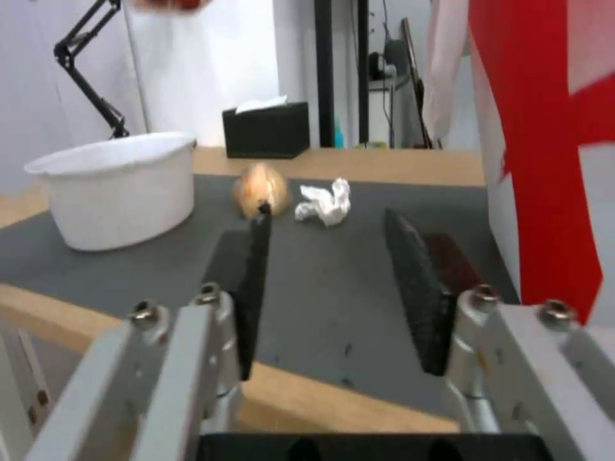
- Give the depth of point (x=209, y=110) relative to the camera. Measure in centimetres. Tell me briefly.
- I'd say 103.2 cm.
- the depth at point (x=258, y=38)? Measure in centimetres. Tell me briefly.
- Looks like 90.5 cm.
- Does point (x=307, y=48) fall at a range of less than 200 cm from the camera? True or false?
- true
- Report the depth value at point (x=160, y=87). Measure in centimetres. Tell me briefly.
- 107.9 cm, roughly.
- Compare the depth of point (x=313, y=242) and point (x=555, y=46). Which is farther? Tell me briefly.
- Point (x=313, y=242), I'd say.
- Tell me how far it is between point (x=313, y=242) and point (x=307, y=48). Measure in centimetres. Tell me briefly.
- Roughly 81.4 cm in a straight line.
- Estimate how far from the lens point (x=451, y=179) is. Measure in centimetres. Tell me briefly.
- It's 56.1 cm away.
